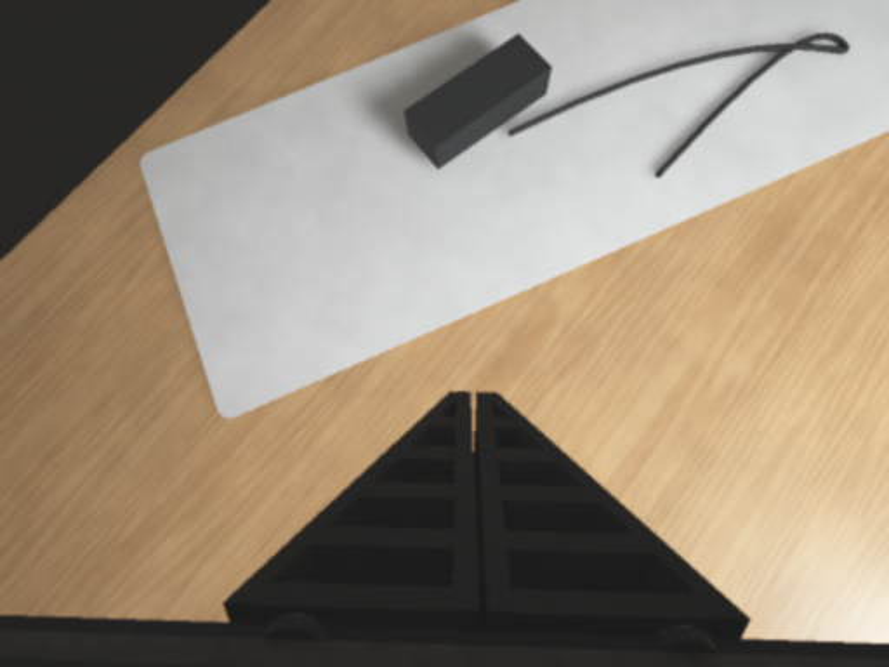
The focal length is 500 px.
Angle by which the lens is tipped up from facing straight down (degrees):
14
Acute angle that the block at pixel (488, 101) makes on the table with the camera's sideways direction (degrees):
37
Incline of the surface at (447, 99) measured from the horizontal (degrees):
0
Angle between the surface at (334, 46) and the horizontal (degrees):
0
